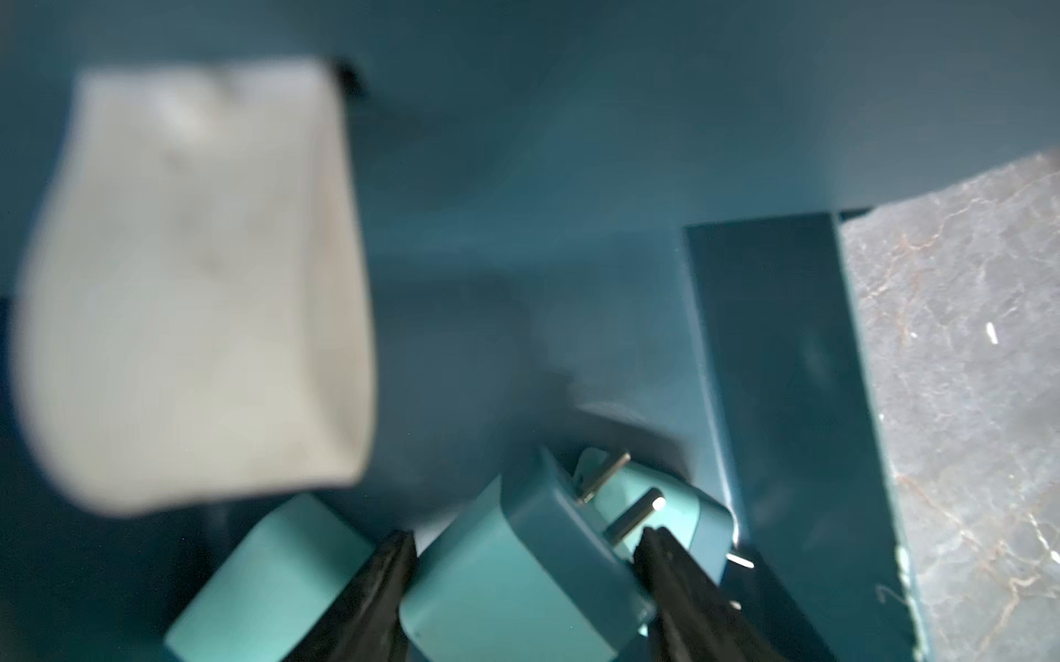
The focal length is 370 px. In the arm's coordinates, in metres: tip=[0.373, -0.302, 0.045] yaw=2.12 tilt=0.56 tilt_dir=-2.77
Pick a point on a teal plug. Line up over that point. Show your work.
Teal plug: at (517, 561)
Going straight down, the gripper lands at: (526, 544)
Error right in the image ~ -0.004 m
Error up in the image ~ 0.006 m, after correcting for the viewing angle (in raw pixels, the point is below the landing spot)
Image right, in the arm's axes = (cos(yaw), sin(yaw)) = (cos(2.12), sin(2.12)) = (-0.522, 0.853)
Image up, in the arm's axes = (-sin(yaw), cos(yaw)) = (-0.853, -0.522)
Move = error right * image right + error up * image up = -0.004 * (-0.522, 0.853) + 0.006 * (-0.853, -0.522) = (-0.003, -0.007) m
New position = tip + move = (0.373, -0.302) + (-0.003, -0.007) = (0.370, -0.309) m
Distance to move = sqrt((-0.003)**2 + (-0.007)**2) = 0.008 m
Already lined up (within 0.02 m)? 0.008 < 0.02, so yes
